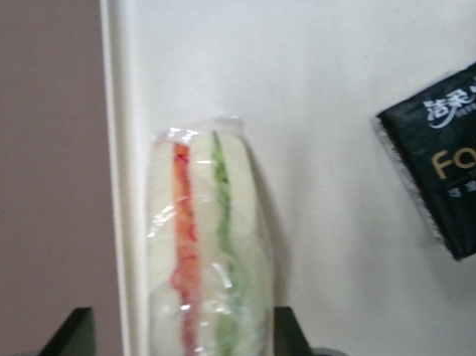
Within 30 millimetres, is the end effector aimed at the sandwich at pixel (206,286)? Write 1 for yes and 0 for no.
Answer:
1
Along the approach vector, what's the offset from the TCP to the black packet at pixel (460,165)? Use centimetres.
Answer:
1.0 centimetres.
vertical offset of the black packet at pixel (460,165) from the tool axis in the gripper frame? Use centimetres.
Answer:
Up 6.0 centimetres.
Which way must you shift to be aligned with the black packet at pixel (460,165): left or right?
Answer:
Right.
